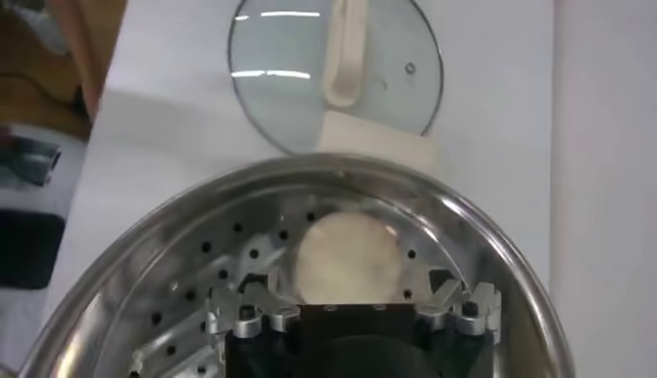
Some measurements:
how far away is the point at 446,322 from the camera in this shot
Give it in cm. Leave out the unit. 15
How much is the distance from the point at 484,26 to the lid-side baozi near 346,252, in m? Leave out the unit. 0.45
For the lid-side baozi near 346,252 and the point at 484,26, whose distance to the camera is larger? point at 484,26
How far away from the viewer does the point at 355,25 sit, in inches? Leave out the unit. 15
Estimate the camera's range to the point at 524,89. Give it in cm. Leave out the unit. 49
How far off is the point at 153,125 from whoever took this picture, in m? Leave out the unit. 0.39
